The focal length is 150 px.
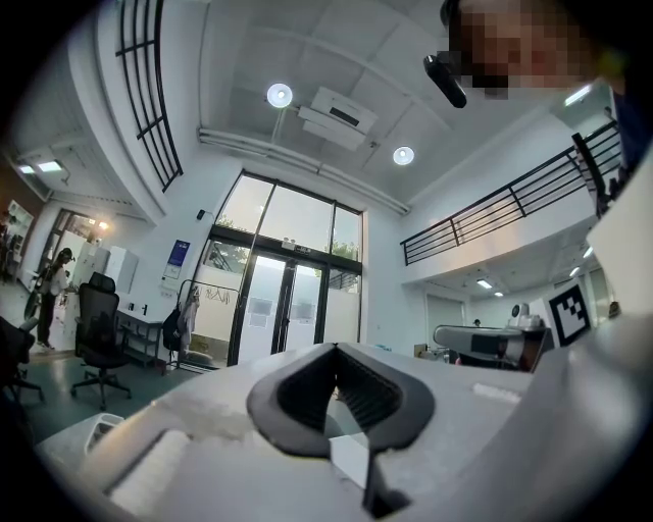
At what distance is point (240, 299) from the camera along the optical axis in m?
2.350

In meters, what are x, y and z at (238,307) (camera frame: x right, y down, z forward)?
(-1.519, 0.693, 2.283)

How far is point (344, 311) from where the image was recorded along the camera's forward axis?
3.092 metres

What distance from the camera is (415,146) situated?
3004 mm

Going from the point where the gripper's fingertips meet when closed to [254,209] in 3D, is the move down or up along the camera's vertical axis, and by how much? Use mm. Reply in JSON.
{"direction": "up", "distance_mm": 1234}

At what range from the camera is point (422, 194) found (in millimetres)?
3738

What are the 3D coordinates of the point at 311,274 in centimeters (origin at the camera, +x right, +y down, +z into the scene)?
(-36.2, 18.2, 304.5)

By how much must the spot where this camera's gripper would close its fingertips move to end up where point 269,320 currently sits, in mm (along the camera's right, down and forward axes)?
(-1054, 907, 2385)

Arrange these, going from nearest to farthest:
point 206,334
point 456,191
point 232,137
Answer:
point 206,334 < point 232,137 < point 456,191

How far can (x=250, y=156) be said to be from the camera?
2849mm

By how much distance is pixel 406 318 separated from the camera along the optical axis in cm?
338.1

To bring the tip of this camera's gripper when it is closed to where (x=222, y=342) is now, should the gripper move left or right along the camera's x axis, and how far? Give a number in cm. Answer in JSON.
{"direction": "left", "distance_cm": 174.2}

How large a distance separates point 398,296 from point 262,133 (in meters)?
5.242

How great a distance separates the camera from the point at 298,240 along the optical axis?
312.6 cm

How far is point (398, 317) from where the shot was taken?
3286 mm

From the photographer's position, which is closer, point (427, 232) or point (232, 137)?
point (232, 137)

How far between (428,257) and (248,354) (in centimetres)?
405.6

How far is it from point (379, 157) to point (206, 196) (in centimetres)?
420.7

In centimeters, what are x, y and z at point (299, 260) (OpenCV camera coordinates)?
(-60.2, -10.4, 300.3)

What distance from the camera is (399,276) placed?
11.951 ft

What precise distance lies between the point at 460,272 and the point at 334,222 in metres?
2.991

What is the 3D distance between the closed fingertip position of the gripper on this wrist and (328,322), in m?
2.973

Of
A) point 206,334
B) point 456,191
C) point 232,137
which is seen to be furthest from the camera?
point 456,191

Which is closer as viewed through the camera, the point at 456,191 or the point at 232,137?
the point at 232,137

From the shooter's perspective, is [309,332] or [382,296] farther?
[382,296]

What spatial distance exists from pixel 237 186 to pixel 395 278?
13.979 feet

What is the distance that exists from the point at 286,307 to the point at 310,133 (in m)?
4.090
